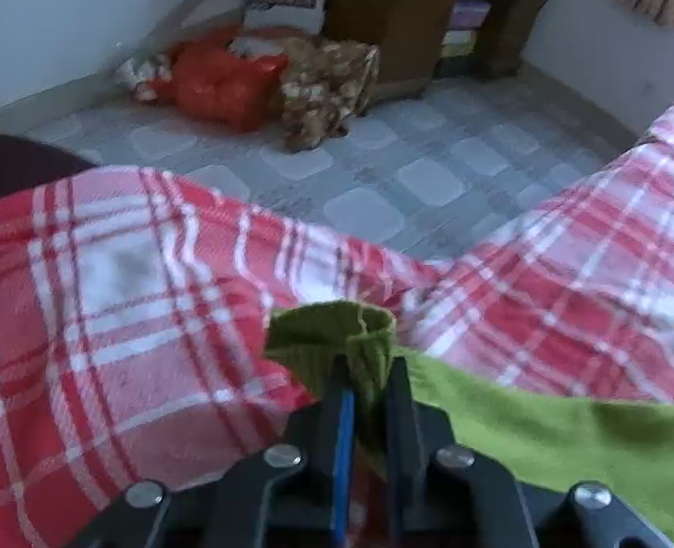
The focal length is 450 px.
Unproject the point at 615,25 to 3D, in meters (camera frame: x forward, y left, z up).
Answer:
(1.534, -1.277, 1.145)

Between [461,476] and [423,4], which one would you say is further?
[423,4]

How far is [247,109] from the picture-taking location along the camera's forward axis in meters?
1.236

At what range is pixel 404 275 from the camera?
1.210 feet

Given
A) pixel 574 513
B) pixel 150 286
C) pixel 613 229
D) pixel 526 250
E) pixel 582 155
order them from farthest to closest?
pixel 582 155
pixel 613 229
pixel 526 250
pixel 150 286
pixel 574 513

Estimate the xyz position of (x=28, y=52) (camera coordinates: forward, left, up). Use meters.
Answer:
(0.985, 0.943, 0.644)

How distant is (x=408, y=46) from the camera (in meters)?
1.350

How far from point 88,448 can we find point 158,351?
0.165 ft

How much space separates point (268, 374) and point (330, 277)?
151 mm

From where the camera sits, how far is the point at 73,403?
0.148m

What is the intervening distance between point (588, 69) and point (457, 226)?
1.342 m

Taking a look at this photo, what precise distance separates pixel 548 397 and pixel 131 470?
0.183m

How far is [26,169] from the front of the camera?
0.781 feet

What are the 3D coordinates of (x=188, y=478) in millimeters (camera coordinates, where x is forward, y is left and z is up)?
(142, 54, -73)

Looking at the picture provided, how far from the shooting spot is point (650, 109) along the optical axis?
63.12 inches

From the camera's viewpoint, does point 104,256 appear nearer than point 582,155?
Yes

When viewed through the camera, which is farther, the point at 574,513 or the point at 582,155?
the point at 582,155

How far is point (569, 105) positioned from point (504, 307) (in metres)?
2.140

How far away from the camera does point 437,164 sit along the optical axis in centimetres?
135.8

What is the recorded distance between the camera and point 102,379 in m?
0.156

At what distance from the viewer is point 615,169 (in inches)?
16.40

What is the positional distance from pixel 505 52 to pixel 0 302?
2183mm

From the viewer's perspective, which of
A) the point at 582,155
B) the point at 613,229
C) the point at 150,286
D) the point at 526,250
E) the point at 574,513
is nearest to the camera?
the point at 574,513
